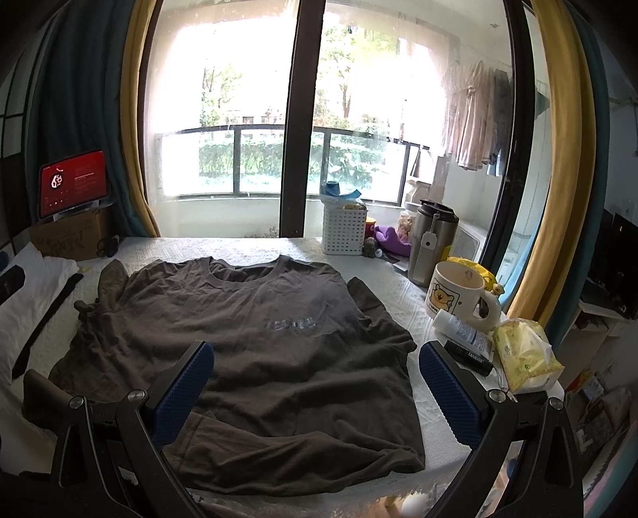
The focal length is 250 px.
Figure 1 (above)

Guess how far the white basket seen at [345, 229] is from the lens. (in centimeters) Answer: The depth is 55.2 centimeters.
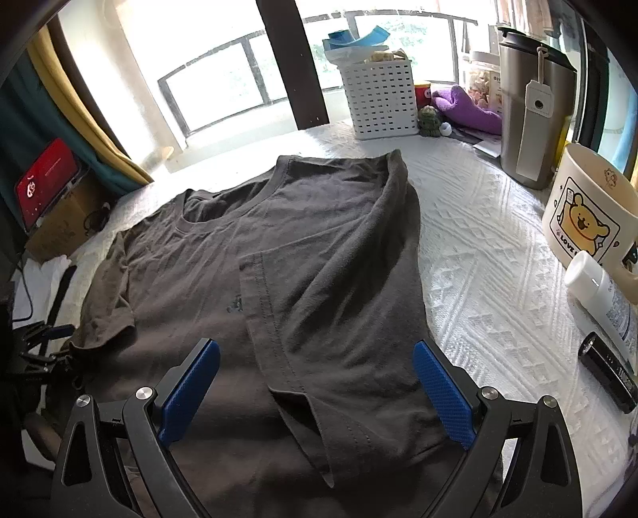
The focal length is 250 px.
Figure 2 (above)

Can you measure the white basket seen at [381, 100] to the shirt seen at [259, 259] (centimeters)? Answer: approx 25.6 centimeters
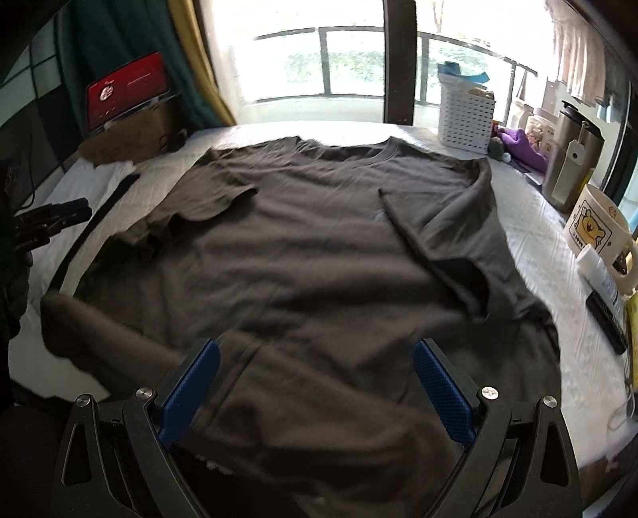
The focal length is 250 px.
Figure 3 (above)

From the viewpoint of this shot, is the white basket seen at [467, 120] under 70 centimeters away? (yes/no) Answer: Yes.
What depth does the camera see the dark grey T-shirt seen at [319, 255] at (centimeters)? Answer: Depth: 20.9 centimeters.
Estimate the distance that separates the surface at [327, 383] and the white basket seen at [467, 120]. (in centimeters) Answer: Best guess: 44.9 centimeters.
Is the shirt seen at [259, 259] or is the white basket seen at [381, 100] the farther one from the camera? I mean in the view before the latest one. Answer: That would be the white basket.
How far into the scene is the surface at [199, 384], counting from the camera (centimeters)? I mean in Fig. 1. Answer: The surface at [199, 384] sits about 9.1 centimeters away.
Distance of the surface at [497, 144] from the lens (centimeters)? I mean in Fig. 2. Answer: Somewhere near 21.6 centimeters.
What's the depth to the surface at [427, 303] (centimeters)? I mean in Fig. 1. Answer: Roughly 40.1 centimeters from the viewpoint.
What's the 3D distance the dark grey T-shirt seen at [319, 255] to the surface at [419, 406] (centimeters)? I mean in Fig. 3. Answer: Close to 14.1 centimeters.
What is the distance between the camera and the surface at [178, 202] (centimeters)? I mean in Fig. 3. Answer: 28.5 centimeters.
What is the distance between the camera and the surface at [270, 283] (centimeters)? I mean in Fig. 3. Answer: About 19.1 centimeters.
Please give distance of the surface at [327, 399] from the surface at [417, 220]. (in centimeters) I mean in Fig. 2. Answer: approx 14.1 centimeters
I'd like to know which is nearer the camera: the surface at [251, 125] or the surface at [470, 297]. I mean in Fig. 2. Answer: The surface at [470, 297], I think.
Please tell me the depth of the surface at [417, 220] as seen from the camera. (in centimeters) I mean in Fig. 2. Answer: Somewhere near 17.4 centimeters.
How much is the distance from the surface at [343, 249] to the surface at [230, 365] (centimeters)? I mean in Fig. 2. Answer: I'd say 11.3 centimeters.
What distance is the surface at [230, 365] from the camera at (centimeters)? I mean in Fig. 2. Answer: Depth: 15.4 centimeters.
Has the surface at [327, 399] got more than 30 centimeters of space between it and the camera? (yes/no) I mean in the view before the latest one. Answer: No.
